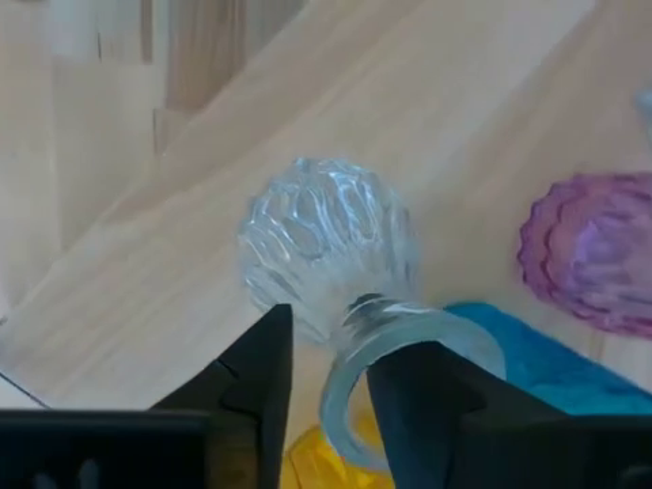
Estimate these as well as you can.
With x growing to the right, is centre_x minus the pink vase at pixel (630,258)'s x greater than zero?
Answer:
No.
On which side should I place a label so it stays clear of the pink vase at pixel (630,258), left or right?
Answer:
Left.
